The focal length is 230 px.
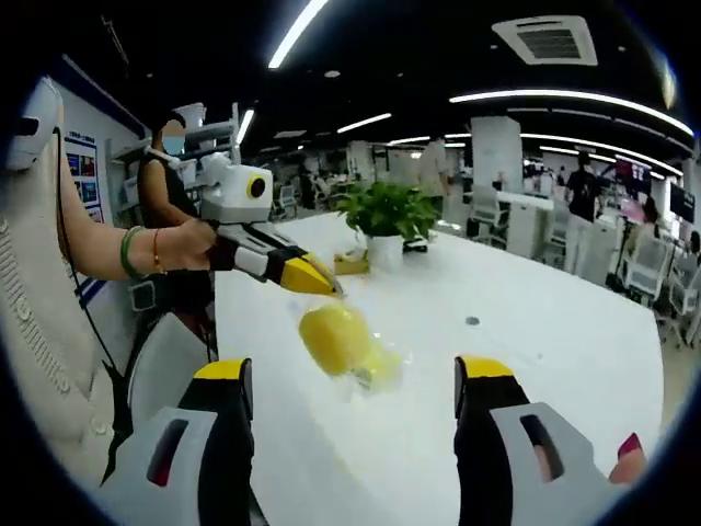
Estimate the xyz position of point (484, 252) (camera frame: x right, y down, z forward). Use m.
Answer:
(0.621, -0.030, 0.965)

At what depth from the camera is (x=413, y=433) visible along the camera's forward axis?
28.8 centimetres

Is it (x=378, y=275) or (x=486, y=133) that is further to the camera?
(x=486, y=133)

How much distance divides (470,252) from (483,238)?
2.726 m

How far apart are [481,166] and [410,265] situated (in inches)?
210.23

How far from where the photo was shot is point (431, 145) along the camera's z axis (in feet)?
16.376

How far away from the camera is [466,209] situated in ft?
15.510

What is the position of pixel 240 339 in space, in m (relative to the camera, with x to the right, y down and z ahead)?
(-0.300, 0.215, 0.542)

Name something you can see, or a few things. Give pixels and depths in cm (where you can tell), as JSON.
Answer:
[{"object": "clear plastic bag", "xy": [378, 367]}, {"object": "yellow silicone block", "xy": [333, 336], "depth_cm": 21.0}, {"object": "potted plant", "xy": [386, 219], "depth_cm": 78.9}, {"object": "white table", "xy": [548, 351]}]

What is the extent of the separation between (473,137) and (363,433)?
20.332 ft

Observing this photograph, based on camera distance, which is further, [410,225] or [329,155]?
[329,155]

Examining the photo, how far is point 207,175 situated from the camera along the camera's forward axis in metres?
0.207

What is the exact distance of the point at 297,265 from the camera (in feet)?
0.676

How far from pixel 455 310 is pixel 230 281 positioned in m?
0.866

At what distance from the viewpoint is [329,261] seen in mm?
1014

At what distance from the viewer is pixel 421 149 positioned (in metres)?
5.297

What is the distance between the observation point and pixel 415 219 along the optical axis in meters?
0.832

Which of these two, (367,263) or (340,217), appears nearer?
(367,263)
